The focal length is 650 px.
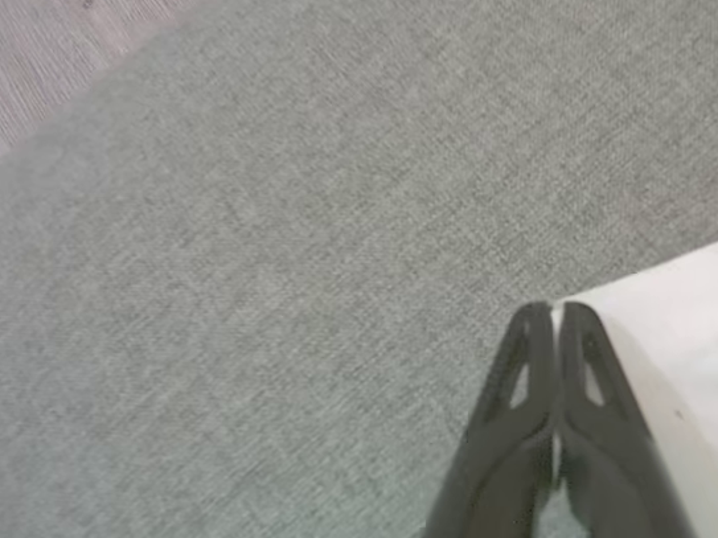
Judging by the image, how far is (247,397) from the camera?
15.1cm

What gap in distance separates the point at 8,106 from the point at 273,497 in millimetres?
651

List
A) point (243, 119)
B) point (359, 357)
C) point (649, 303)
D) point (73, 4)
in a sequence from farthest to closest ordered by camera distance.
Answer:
point (73, 4) > point (243, 119) > point (359, 357) > point (649, 303)

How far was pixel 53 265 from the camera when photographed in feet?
0.594

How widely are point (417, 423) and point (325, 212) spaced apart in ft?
0.172

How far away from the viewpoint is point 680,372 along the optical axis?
11.8 centimetres

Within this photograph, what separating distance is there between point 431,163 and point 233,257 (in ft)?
0.164

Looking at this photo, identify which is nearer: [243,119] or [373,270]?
[373,270]

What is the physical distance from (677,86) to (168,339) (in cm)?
12.7

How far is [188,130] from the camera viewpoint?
0.178m

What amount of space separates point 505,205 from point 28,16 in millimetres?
694

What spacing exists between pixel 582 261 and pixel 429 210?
3.6 centimetres

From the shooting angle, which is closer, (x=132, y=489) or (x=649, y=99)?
(x=649, y=99)

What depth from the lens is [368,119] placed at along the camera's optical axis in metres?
0.158

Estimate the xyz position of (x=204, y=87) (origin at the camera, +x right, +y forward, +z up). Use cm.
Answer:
(-3.7, 18.0, 4.6)

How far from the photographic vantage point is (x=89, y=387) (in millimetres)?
167

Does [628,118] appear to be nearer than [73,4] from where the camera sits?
Yes

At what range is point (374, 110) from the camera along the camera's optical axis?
15.7 cm

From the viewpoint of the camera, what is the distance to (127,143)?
7.26 inches

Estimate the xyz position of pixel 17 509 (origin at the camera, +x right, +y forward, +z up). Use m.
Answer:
(-0.073, 0.166, -0.053)

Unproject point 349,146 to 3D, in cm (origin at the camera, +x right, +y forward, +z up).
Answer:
(-0.2, 15.7, 2.9)

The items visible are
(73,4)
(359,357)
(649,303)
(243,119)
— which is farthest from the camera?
(73,4)

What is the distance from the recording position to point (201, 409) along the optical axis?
0.506 feet
